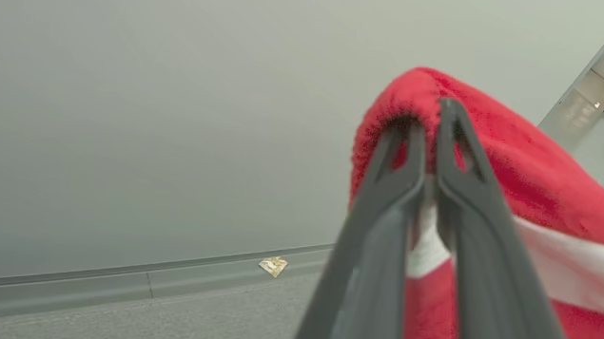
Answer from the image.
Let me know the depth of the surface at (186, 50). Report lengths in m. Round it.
The surface at (186, 50) sits about 0.53 meters away.
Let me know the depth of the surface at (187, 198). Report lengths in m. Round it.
The surface at (187, 198) sits about 0.71 meters away.
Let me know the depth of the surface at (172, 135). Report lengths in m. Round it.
The surface at (172, 135) sits about 0.61 meters away.
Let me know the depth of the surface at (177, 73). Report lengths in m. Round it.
The surface at (177, 73) sits about 0.55 meters away.
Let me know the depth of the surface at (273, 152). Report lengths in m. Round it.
The surface at (273, 152) sits about 0.71 meters away.
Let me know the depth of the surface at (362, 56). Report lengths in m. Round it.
The surface at (362, 56) sits about 0.63 meters away.
